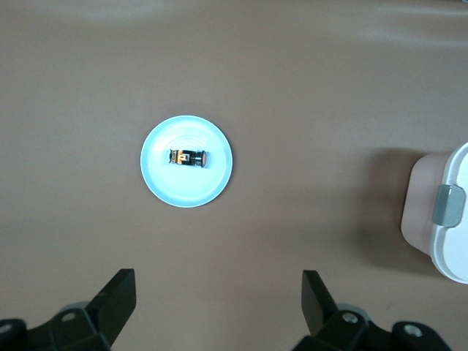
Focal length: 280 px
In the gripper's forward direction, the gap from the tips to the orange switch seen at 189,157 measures 39.6 centimeters.
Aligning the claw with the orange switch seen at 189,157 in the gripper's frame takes 8.3 centimeters to the left and 6.9 centimeters up.
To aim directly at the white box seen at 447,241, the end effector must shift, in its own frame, down.
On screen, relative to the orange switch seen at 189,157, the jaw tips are lower.
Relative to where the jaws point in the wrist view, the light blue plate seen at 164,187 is 0.7 centimeters up.
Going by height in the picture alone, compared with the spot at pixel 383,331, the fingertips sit higher.
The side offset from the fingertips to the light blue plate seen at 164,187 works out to 13.8 centimeters to the left.
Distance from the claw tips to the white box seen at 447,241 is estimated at 44.0 centimeters.
